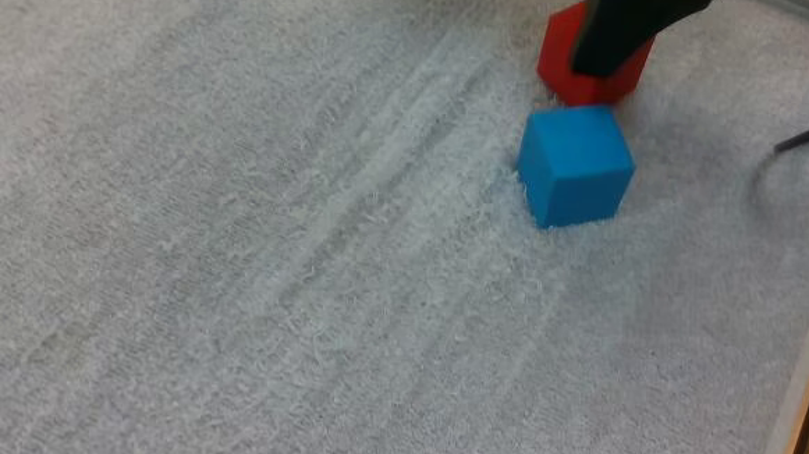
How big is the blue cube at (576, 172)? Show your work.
True size ≈ 5.4 cm
Edge pixels: (567, 107), (583, 223)
Size in pixels = √((583 − 567)² + (223 − 107)²) = 117 px
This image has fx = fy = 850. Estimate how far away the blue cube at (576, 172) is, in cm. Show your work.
Distance = focal length × true size ÷ size in pixels = 850 × 5.4 ÷ 117 = 39.2 cm
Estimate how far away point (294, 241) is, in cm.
38.5
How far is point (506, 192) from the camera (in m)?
0.41
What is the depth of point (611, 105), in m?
0.45
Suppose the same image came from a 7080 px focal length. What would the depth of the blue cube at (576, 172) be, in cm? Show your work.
Distance = focal length × true size ÷ size in pixels = 7080 × 5.4 ÷ 117 = 326.8 cm
